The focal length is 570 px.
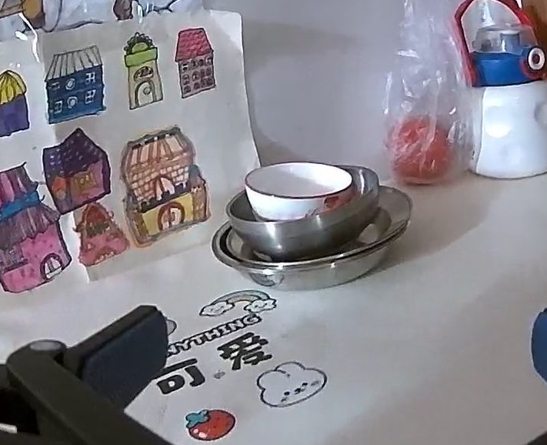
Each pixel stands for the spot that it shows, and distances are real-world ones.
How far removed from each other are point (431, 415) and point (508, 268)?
164mm

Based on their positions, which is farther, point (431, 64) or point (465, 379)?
point (431, 64)

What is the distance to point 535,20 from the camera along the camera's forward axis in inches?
22.88

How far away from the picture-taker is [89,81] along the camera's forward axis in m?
0.481

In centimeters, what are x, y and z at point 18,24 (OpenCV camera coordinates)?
(-22.5, -16.4, 43.7)

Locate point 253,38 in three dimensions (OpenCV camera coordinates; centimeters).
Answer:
(-2.2, -17.8, 53.6)

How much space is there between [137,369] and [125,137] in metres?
0.422

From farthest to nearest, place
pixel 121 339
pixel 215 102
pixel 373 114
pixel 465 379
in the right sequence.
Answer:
1. pixel 373 114
2. pixel 215 102
3. pixel 465 379
4. pixel 121 339

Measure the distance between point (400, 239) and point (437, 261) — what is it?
5.5 cm

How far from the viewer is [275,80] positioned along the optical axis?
0.559m

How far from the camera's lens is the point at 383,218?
0.458m

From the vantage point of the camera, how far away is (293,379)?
0.331 meters

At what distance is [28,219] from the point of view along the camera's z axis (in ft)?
1.580

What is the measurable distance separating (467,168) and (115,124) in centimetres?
36.0

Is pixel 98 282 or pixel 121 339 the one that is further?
pixel 98 282

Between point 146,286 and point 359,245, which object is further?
point 146,286

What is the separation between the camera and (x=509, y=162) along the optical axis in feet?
1.785

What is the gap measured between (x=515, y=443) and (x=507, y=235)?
241 millimetres

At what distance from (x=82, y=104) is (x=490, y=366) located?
391 millimetres

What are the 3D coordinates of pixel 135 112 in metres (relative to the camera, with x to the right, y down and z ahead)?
(-0.128, -0.099, 0.507)

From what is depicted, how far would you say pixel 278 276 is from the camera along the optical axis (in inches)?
16.93

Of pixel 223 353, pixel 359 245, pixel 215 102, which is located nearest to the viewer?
pixel 223 353

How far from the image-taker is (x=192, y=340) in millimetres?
393
